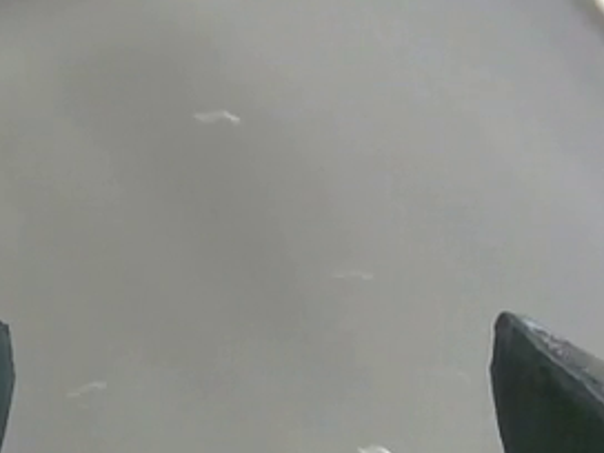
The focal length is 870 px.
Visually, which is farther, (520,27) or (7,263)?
(520,27)

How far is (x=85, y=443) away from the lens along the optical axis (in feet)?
1.203

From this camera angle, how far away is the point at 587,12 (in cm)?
59.3

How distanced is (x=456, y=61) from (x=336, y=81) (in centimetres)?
8.6

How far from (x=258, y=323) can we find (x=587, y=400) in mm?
317

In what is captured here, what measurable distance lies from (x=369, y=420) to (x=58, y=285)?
162 millimetres

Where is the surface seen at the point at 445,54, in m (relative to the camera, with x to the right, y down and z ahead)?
(0.085, -0.103, 0.528)

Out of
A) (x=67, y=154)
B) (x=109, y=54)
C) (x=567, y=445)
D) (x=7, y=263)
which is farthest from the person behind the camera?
(x=109, y=54)

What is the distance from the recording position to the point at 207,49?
462 mm

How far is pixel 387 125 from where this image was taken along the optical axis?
1.613 feet

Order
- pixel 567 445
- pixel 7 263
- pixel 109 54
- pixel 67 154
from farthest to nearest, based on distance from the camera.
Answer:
1. pixel 109 54
2. pixel 67 154
3. pixel 7 263
4. pixel 567 445

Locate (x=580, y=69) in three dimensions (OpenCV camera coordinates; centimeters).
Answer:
(17.9, -10.1, 57.0)

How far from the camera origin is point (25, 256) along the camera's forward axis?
38.4 cm

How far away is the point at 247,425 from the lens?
1.309ft

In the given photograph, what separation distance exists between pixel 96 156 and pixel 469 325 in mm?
213

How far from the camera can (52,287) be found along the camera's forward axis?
0.384m

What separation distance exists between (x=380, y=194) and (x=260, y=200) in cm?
7.1

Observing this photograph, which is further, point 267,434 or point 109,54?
point 109,54

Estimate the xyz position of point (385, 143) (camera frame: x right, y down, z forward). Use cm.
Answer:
(4.6, -4.6, 48.7)

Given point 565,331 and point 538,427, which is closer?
point 538,427

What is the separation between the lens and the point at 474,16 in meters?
0.549

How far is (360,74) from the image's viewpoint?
0.497 m
